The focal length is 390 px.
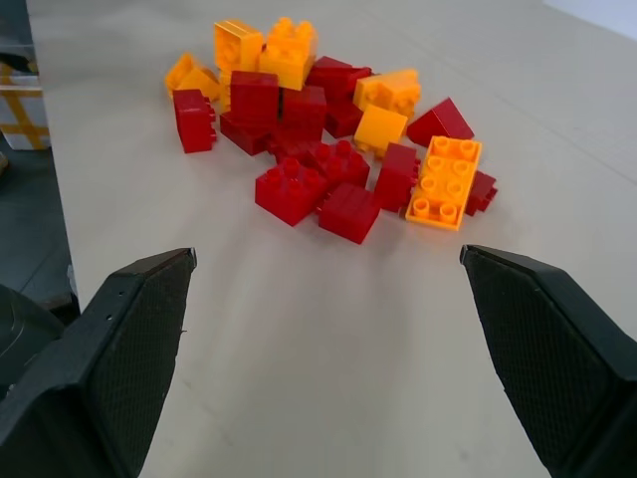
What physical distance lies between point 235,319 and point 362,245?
0.09 meters

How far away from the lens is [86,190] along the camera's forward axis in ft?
0.79

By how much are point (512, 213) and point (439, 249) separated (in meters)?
0.07

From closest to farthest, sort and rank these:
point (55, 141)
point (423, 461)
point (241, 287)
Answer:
1. point (423, 461)
2. point (241, 287)
3. point (55, 141)

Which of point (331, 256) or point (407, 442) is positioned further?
point (331, 256)

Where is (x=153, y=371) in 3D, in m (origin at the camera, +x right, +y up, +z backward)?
(-0.030, -0.025, -0.074)

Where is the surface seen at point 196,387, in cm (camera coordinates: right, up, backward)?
(-5.0, -6.5, -16.9)

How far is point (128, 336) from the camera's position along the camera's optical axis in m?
0.07

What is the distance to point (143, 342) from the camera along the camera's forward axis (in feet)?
0.23

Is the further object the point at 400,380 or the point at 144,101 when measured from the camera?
the point at 144,101

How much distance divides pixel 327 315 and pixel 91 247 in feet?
0.44

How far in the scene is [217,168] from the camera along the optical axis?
26.7cm

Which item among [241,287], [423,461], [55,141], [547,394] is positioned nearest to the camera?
[547,394]

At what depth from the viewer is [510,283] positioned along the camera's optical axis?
3.14 inches

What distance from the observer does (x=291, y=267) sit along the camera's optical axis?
21.8 centimetres

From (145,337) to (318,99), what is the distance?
246 millimetres

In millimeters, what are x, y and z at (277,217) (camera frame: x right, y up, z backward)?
(-22, 12, -243)

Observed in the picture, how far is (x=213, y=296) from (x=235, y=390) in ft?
0.17

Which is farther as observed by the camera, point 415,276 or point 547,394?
point 415,276

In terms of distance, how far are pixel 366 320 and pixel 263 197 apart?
9.8 cm

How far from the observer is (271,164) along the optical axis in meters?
0.28

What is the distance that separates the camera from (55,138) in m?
0.27

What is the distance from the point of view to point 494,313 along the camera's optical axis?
0.285 feet
